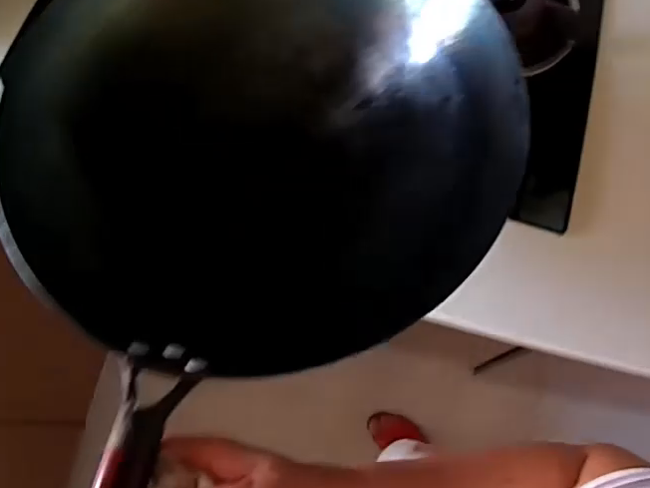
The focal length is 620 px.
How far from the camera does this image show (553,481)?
1.159ft

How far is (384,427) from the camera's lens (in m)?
1.339

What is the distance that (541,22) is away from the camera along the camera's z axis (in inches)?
24.65

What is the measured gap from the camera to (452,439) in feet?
4.504

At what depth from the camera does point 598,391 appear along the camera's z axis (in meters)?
1.267

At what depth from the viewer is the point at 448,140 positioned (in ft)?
1.460

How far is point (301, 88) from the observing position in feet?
1.587

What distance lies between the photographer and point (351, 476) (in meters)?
0.340
